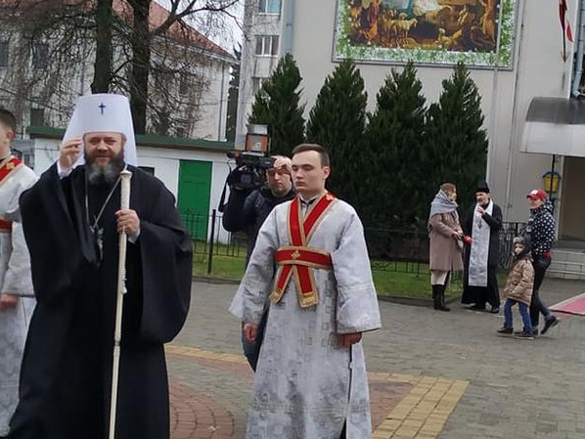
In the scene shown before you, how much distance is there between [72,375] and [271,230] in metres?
1.36

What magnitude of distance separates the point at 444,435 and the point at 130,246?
10.1 feet

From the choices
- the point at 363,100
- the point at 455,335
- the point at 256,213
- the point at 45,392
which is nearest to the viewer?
the point at 45,392

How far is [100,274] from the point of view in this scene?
5.51 metres

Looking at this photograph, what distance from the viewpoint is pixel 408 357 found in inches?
435

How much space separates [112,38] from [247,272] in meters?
21.2

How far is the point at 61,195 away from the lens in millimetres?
5520

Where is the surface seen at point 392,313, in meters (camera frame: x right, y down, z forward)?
(1.45, 1.36, 15.08)

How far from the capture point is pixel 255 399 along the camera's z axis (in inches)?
229

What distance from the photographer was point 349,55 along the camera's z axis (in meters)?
25.3

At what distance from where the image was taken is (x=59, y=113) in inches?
1156

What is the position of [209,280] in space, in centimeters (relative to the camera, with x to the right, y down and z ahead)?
(-135, 100, 1740)

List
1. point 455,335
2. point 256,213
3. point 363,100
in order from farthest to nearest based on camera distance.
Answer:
1. point 363,100
2. point 455,335
3. point 256,213

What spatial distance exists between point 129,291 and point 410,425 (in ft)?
10.0

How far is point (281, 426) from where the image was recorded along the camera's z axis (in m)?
5.76

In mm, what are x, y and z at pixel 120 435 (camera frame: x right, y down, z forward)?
(-870, 1101, 5396)

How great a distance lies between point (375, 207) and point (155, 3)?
976 cm

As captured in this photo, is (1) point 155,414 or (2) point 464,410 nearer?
(1) point 155,414

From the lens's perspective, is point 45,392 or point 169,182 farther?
point 169,182

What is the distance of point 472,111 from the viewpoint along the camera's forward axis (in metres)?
22.7

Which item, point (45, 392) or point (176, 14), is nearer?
point (45, 392)

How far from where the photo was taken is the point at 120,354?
5.40 meters

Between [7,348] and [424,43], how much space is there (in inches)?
779
